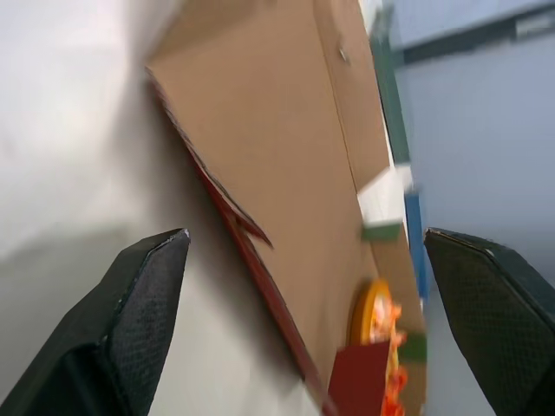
Of the spot at pixel (x=512, y=279) and the spot at pixel (x=127, y=150), the camera is farther from the spot at pixel (x=127, y=150).
In terms of distance to the camera, between the spot at pixel (x=466, y=276) and the spot at pixel (x=363, y=233) the larger belongs to the spot at pixel (x=363, y=233).
The distance between the camera and the spot at pixel (x=9, y=189) comes out to 83 mm.
The distance separating the spot at pixel (x=9, y=189) and the spot at pixel (x=318, y=74) is roughly 246 mm.
From the viewpoint of this photo, the spot at pixel (x=318, y=74) is 281 mm away.
The actual distance between the spot at pixel (x=336, y=17) and the spot at pixel (x=127, y=150) is close to 270 mm.
The spot at pixel (x=336, y=17) is at a depth of 309 mm.
In the real scene, the spot at pixel (x=363, y=233) and the spot at pixel (x=466, y=276) are separated by 297 mm, point to point.
